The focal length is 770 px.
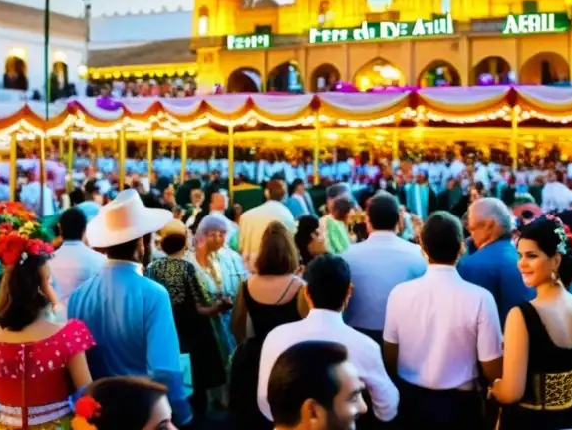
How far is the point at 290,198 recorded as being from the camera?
31.2 feet

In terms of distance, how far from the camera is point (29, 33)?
126 ft

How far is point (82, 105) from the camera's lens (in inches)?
550

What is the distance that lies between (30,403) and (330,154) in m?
24.1

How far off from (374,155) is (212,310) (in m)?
21.1

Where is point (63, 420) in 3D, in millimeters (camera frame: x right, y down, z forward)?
(-790, 731, 2897)

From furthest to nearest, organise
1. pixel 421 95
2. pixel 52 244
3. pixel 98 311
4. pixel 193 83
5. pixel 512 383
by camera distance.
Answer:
pixel 193 83 → pixel 421 95 → pixel 52 244 → pixel 98 311 → pixel 512 383

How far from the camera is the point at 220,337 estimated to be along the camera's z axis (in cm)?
538

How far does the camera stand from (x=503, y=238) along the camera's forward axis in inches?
162

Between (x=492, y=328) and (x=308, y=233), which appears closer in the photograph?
(x=492, y=328)

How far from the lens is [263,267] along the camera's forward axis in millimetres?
4019

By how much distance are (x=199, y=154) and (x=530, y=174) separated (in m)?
15.9

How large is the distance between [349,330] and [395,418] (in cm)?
71

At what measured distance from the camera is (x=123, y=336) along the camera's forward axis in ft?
11.2

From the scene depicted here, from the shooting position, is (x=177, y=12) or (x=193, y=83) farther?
(x=177, y=12)

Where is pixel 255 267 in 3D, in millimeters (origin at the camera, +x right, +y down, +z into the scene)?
(-156, 276, 4125)

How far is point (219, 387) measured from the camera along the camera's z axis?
5.91 m

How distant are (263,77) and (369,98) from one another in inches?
925

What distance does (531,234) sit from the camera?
118 inches

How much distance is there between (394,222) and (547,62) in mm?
28167

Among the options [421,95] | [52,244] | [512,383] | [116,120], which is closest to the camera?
[512,383]

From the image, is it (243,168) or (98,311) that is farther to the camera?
(243,168)

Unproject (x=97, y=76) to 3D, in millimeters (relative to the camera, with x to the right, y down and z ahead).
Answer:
(-9867, -7304, 41391)
